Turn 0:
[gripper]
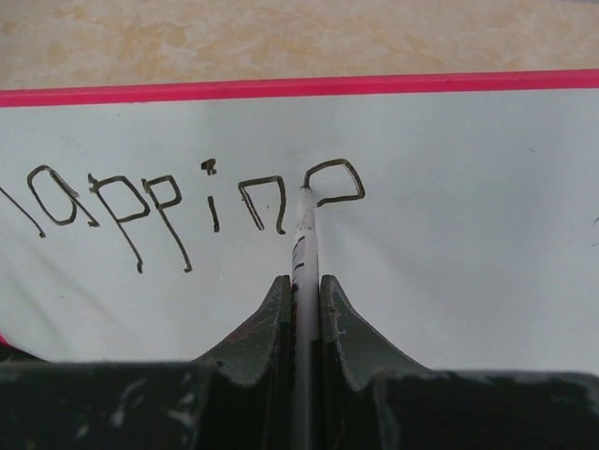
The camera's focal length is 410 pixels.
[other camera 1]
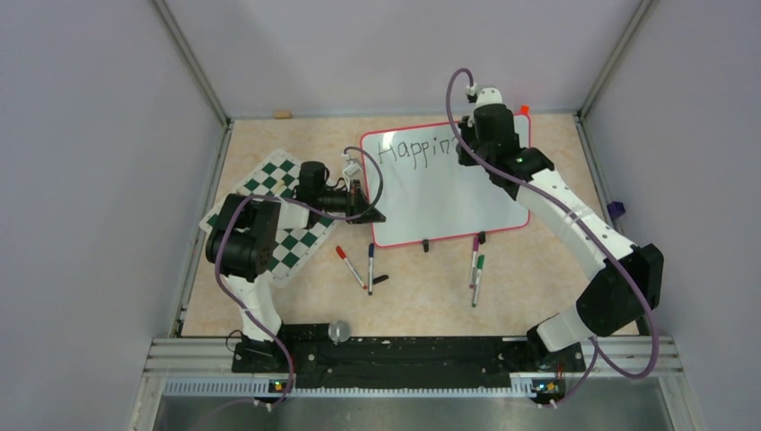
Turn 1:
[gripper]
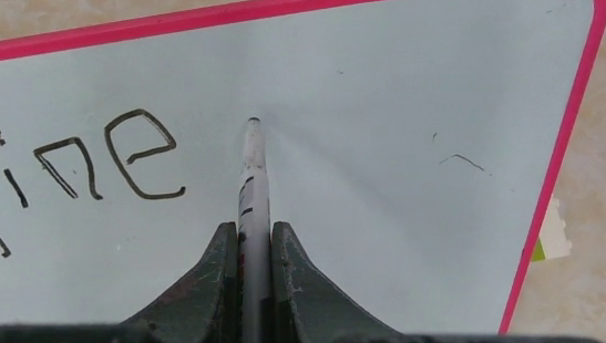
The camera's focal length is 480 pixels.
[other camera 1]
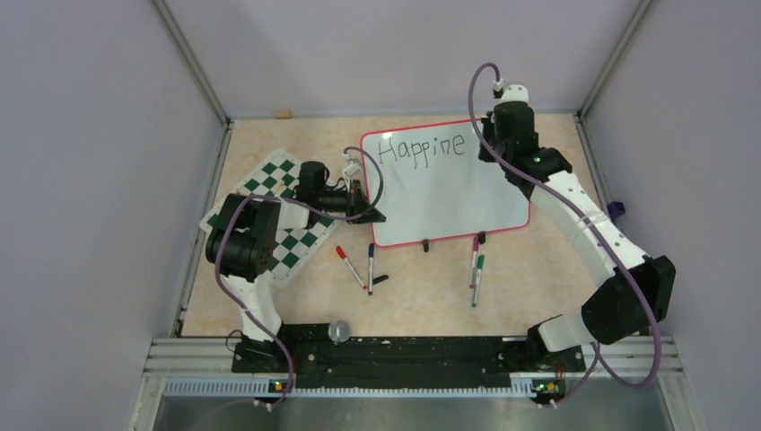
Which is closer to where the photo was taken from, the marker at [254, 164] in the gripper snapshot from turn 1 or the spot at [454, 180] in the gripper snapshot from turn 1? The marker at [254, 164] in the gripper snapshot from turn 1
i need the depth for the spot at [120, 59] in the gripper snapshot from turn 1 Approx. 168 mm
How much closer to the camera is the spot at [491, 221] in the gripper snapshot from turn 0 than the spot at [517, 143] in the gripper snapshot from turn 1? 34 mm
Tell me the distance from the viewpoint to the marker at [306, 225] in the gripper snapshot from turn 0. Approx. 161 mm
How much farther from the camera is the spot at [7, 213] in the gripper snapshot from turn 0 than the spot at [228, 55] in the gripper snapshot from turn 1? 38 mm
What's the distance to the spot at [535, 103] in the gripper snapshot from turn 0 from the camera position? Approx. 148 mm
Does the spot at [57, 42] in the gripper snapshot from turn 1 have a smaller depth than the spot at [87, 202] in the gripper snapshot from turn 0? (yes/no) Yes
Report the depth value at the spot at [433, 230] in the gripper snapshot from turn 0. Approx. 190 mm
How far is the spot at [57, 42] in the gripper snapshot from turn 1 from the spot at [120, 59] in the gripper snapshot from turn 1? Approx. 22 mm
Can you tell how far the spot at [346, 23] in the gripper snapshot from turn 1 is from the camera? Approx. 172 mm
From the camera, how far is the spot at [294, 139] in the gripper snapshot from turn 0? Approx. 169 mm
